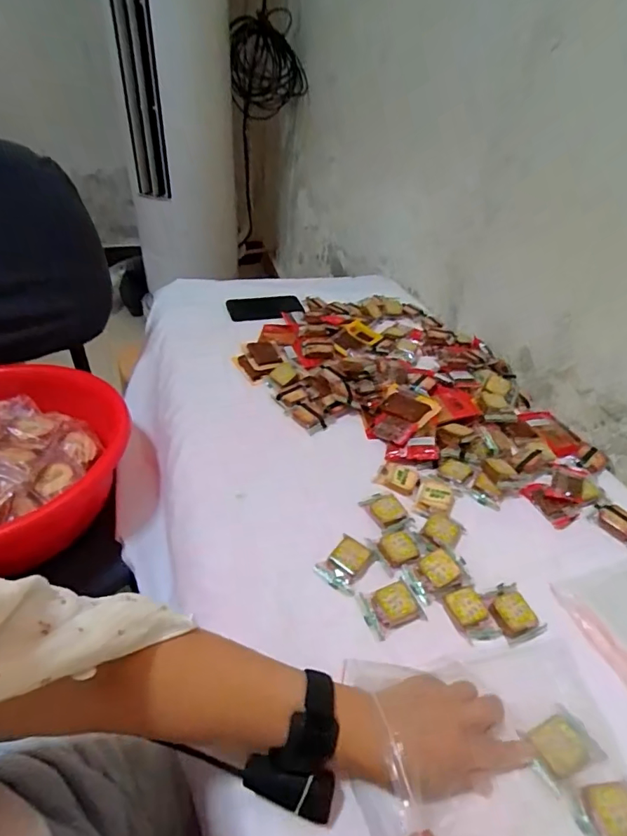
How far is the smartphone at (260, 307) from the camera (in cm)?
101.3
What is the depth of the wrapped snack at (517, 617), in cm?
50.9
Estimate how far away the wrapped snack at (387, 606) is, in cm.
50.6
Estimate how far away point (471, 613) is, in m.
0.50
